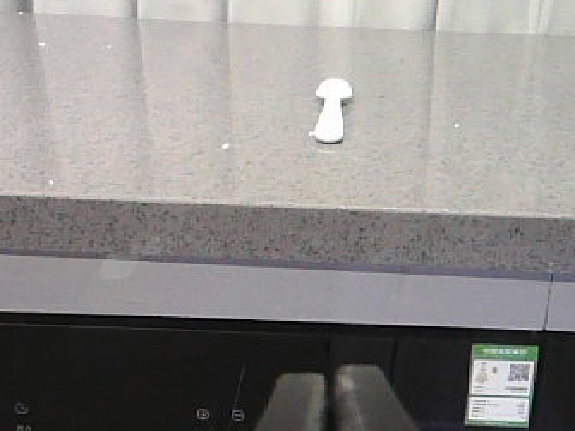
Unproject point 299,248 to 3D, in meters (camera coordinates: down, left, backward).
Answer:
(0.021, -0.007, -0.540)

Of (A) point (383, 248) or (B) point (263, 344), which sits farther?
(B) point (263, 344)

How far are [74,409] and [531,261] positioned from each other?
0.327 metres

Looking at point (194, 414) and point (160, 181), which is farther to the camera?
point (194, 414)

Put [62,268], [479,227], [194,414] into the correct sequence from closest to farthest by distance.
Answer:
[479,227]
[62,268]
[194,414]

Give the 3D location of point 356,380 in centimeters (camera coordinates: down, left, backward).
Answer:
(2.2, -0.9, -11.4)

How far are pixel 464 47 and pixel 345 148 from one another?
424mm

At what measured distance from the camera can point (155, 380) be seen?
59.4cm

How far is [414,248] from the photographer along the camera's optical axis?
533 millimetres

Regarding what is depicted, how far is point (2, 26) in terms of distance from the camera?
3.428ft

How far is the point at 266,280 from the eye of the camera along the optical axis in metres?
0.557

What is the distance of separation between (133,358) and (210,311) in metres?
0.065

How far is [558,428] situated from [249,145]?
0.299 meters

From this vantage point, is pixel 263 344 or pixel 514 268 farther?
pixel 263 344

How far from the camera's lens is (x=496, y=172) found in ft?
1.947

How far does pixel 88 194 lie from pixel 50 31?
0.550m

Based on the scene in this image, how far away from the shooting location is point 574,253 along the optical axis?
526mm

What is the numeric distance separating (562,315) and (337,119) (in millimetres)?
236

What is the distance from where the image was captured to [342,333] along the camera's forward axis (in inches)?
22.55

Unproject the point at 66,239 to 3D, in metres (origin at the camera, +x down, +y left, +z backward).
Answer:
(0.015, 0.139, -0.548)

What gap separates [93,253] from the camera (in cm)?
55.5

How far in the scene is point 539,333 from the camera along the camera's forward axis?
564 mm

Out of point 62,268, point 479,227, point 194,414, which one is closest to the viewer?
point 479,227
